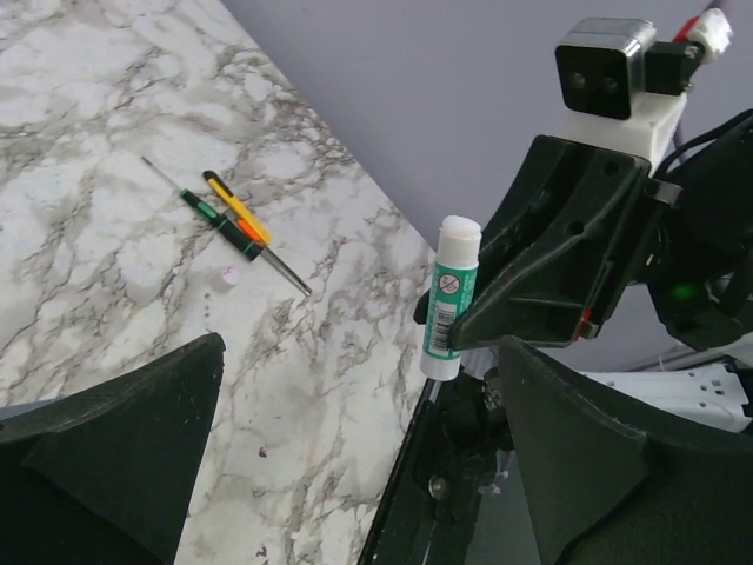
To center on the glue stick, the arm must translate right.
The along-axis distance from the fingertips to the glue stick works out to 55 mm.
